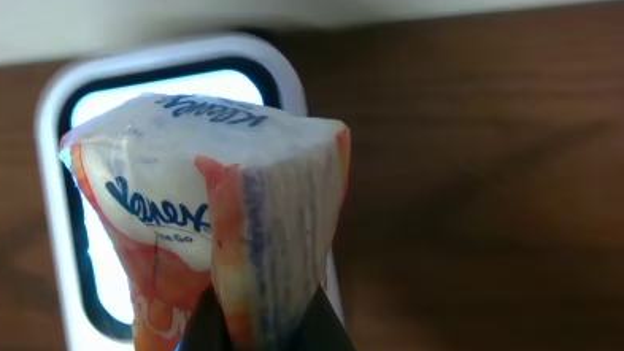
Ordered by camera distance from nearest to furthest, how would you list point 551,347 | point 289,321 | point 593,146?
point 289,321
point 551,347
point 593,146

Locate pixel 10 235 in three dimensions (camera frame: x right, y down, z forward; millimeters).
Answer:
(-141, 29, 227)

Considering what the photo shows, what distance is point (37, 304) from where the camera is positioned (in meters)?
0.219

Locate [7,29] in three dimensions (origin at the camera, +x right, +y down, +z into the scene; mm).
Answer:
(-143, -69, 223)

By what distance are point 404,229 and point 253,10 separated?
0.401 feet

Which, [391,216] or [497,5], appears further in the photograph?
[497,5]

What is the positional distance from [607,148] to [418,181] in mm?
90

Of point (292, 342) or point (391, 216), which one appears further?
point (391, 216)

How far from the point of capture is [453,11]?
269mm

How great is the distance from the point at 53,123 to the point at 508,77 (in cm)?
21.2

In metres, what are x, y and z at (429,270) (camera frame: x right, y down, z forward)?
(0.050, 0.041, 0.235)

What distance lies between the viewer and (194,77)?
16.8cm

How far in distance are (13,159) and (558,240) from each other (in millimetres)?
257

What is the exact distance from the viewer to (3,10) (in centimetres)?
21.1

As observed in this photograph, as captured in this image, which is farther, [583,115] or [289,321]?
[583,115]

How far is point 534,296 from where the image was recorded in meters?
0.234

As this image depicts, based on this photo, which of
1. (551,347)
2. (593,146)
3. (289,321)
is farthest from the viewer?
(593,146)

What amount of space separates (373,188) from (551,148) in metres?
0.086

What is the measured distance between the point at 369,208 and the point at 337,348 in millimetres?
172

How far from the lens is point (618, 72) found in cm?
26.8

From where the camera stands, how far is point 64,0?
210 mm

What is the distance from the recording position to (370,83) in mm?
261

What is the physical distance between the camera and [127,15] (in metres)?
0.225
